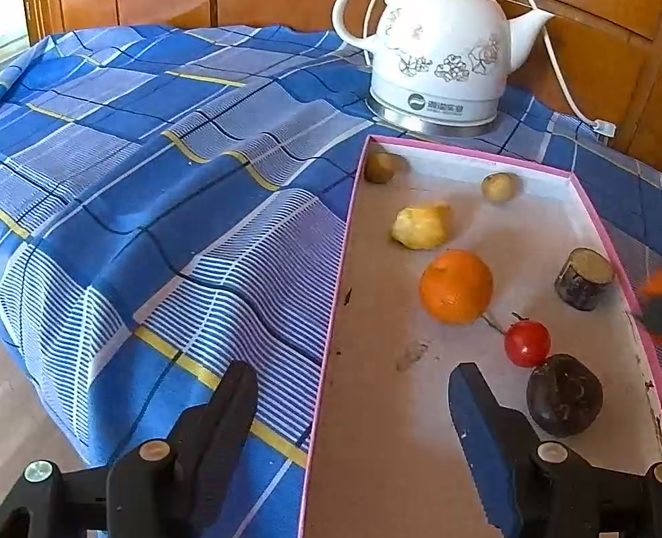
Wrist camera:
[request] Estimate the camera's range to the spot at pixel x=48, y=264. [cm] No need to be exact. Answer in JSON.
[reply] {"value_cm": 24}
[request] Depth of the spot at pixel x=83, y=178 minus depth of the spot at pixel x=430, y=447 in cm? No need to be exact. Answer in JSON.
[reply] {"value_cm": 15}
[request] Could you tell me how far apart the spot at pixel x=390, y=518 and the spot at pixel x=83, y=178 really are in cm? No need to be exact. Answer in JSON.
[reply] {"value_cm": 36}
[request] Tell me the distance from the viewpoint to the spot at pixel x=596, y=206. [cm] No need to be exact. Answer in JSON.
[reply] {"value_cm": 34}
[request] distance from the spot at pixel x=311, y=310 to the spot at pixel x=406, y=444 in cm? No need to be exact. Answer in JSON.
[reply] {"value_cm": 9}
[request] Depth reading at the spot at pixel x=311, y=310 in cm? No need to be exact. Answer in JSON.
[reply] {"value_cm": 24}
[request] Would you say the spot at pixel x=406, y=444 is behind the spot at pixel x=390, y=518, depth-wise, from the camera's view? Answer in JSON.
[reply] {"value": true}
